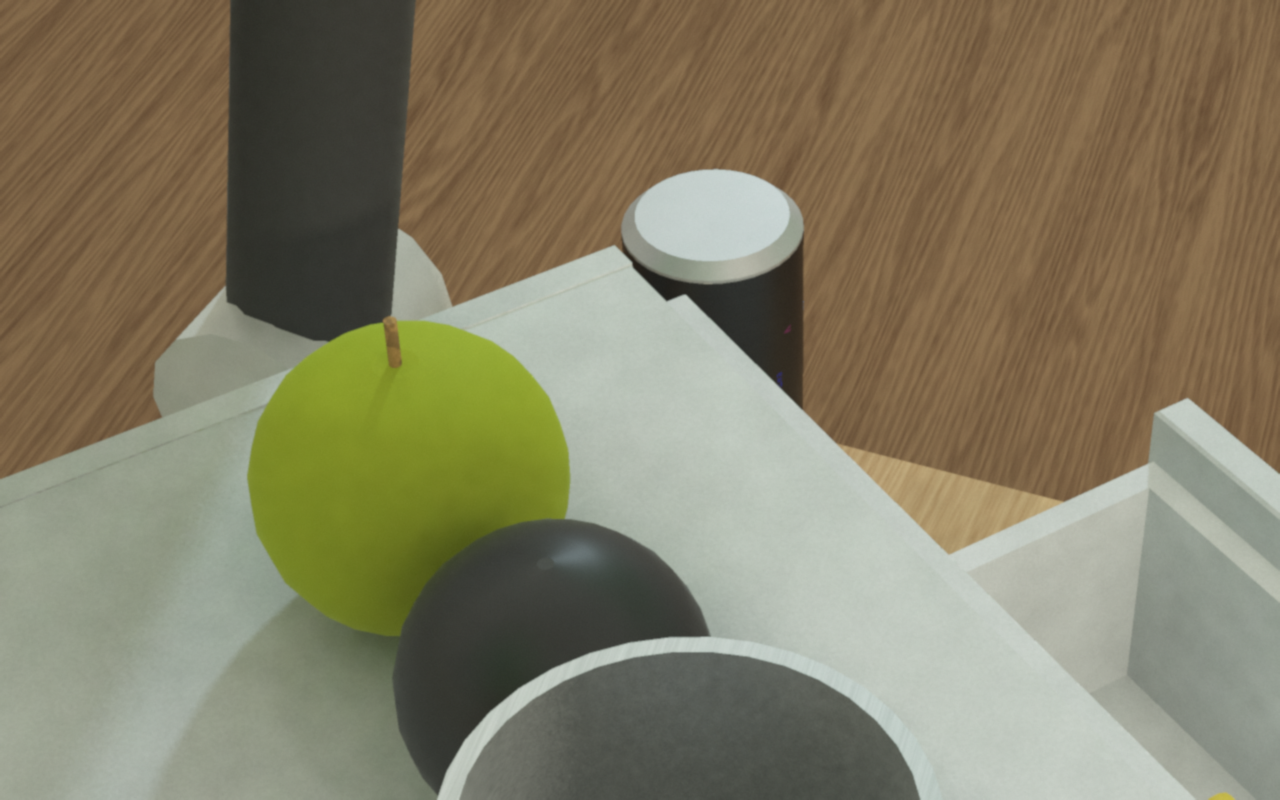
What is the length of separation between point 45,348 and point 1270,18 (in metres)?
1.079

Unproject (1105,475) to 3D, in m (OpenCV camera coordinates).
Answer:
(0.325, 0.053, 1.803)

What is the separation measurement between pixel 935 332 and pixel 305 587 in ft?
4.858

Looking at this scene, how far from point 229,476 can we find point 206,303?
1.476 meters

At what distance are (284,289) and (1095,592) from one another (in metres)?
0.247

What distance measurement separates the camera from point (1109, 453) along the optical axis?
1821 mm

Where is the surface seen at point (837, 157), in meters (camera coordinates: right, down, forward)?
(0.161, -0.198, 2.110)

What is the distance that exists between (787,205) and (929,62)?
1494 millimetres

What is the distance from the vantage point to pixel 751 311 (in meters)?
0.742

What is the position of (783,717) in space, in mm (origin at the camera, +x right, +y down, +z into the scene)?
(21, 47, 381)

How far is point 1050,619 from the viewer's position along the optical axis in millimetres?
735

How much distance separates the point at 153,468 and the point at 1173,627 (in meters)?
0.326

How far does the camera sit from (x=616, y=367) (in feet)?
1.847

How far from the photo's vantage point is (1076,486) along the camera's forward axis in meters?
1.796

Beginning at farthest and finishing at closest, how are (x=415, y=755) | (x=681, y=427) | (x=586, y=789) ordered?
(x=681, y=427) > (x=415, y=755) > (x=586, y=789)

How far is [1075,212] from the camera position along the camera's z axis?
204.0 cm

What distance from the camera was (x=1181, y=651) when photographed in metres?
0.740

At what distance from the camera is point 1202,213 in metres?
2.033

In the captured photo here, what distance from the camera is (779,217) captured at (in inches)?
29.44

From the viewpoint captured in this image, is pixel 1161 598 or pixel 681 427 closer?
pixel 681 427

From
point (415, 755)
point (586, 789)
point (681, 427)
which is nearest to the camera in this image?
point (586, 789)
